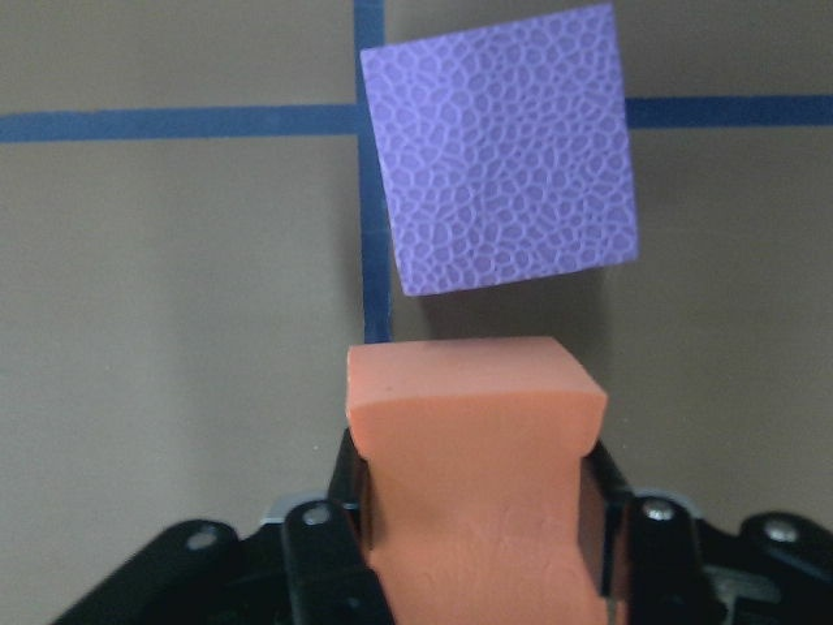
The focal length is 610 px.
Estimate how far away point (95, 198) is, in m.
0.211
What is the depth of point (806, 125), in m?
0.203
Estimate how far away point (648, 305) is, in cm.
21.7
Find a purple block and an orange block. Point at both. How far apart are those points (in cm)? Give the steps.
Purple block: pixel (501, 130), depth: about 14.0 cm
Orange block: pixel (473, 430), depth: about 13.5 cm
Offset across the image: about 6.8 cm
Depth offset = 14.0 - 13.5 = 0.5 cm
Straight-line distance = sqrt(offset across the image^2 + depth offset^2) = sqrt(6.8^2 + 0.5^2) = 6.8 cm
